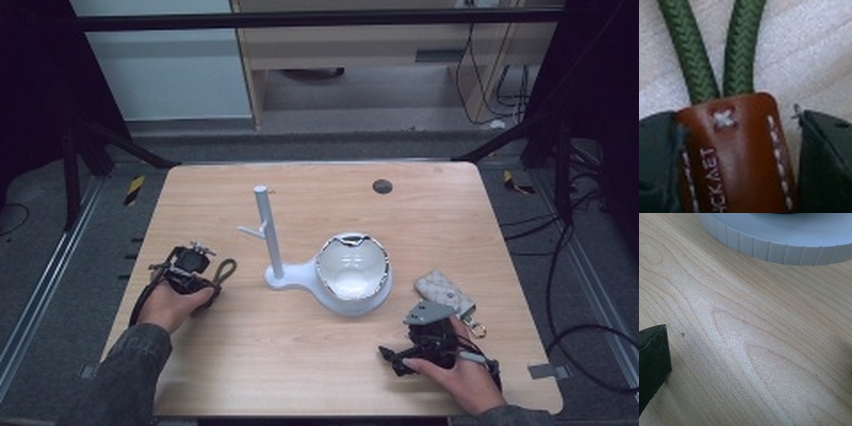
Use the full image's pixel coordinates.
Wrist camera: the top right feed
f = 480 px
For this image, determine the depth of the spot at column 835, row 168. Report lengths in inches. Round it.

3 inches

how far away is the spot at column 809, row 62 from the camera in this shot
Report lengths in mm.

119 millimetres

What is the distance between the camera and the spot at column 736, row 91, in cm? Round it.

9 centimetres

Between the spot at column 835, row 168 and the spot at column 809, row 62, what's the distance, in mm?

45 millimetres

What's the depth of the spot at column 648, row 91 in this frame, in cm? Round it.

11 centimetres

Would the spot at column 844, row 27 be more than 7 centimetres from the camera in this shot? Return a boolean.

true

